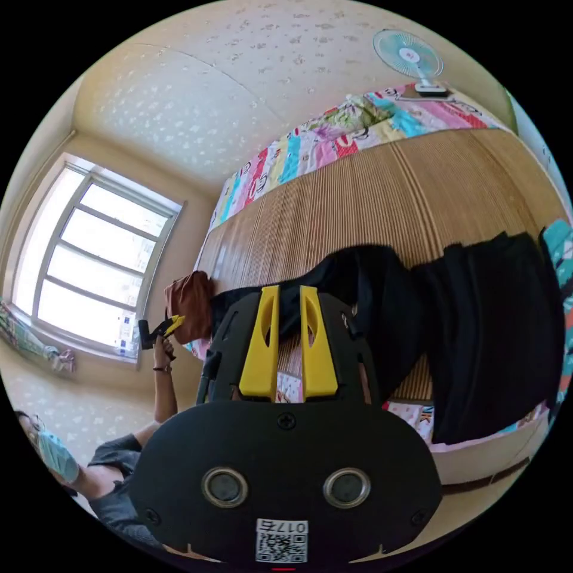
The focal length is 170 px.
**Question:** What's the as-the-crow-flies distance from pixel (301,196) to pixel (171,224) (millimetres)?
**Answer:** 1697

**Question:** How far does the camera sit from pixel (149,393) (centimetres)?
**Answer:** 119.3

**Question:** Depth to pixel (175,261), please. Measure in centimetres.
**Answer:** 156.0

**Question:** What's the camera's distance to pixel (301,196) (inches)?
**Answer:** 24.3

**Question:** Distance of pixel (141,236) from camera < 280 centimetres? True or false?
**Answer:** True

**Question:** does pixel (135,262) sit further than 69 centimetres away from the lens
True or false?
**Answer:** True

